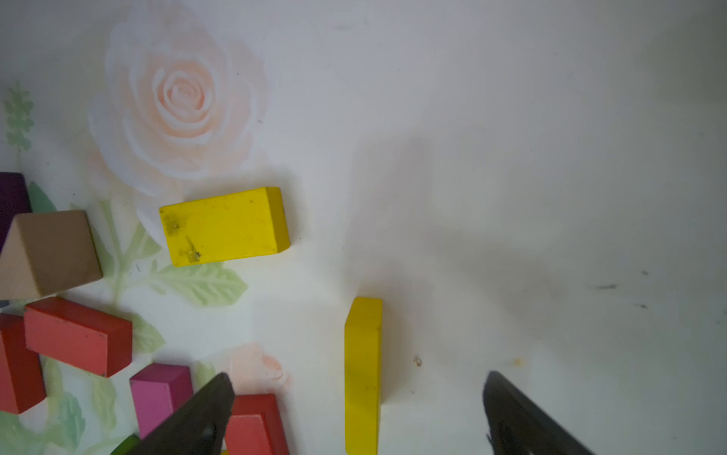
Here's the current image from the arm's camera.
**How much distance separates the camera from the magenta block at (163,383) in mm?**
It's roughly 151 mm from the lens.

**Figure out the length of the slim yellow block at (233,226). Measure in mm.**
Roughly 64 mm.

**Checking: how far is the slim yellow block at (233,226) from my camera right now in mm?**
I'd say 126 mm.

